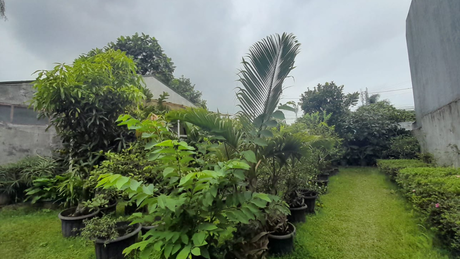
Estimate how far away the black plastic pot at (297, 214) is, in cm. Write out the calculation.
Endpoints: (287, 216), (305, 216)
Real size ≈ 25.1 cm
Apparent size = 305 - 287 = 18 px
Focal length ≈ 210 px
Distance from the camera = focal length · real size / apparent size = 210 · 25.1 / 18 = 292.8 cm
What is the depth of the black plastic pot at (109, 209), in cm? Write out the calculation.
Endpoints: (99, 215), (116, 199)
Real size ≈ 36.9 cm
Apparent size = √((116 - 99)² + (215 - 199)²) = 23 px
Distance from the camera = focal length · real size / apparent size = 210 · 36.9 / 23 = 336.9 cm
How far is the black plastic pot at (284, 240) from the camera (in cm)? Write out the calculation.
Endpoints: (287, 222), (287, 254)
Real size ≈ 33.5 cm
Apparent size = 254 - 222 = 32 px
Distance from the camera = focal length · real size / apparent size = 210 · 33.5 / 32 = 219.8 cm
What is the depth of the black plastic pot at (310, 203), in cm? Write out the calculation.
Endpoints: (309, 190), (309, 213)
Real size ≈ 37.5 cm
Apparent size = 213 - 190 = 23 px
Distance from the camera = focal length · real size / apparent size = 210 · 37.5 / 23 = 342.4 cm
